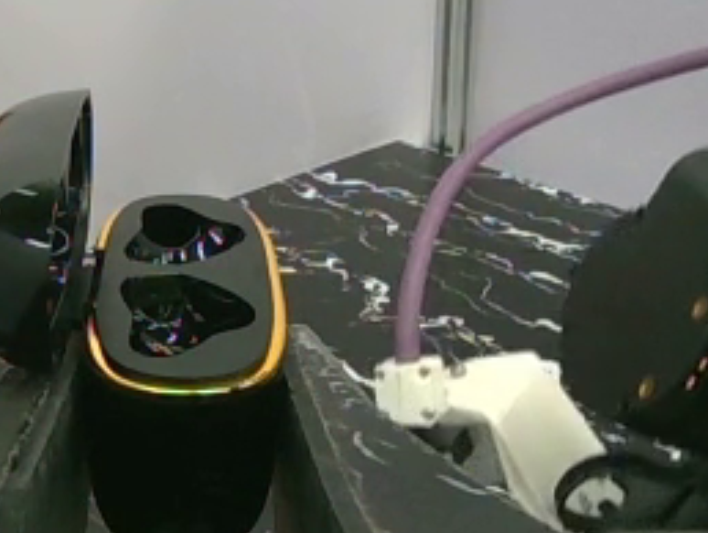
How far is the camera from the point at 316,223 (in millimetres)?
900

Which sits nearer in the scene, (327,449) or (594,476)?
(327,449)

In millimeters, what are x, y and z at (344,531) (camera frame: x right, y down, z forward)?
(-1, 19, 80)

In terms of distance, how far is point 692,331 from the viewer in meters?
0.246

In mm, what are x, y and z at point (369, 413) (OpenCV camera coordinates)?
(1, 15, 110)

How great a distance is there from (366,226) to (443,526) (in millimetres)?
815

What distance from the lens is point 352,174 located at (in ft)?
3.300

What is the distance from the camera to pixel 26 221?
109mm

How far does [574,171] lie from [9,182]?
968 mm

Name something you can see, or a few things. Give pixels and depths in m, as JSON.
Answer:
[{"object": "shiny black rounded charging case", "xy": [185, 369], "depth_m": 0.116}]

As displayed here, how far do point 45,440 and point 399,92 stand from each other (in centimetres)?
100.0

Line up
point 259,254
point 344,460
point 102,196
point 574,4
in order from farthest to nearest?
point 574,4 → point 102,196 → point 259,254 → point 344,460

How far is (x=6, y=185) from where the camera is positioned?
0.111 m

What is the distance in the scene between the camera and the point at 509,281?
0.812m

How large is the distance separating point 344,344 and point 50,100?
60.3 centimetres

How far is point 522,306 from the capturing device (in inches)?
30.59

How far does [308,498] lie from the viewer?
0.096 m

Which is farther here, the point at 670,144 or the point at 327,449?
the point at 670,144
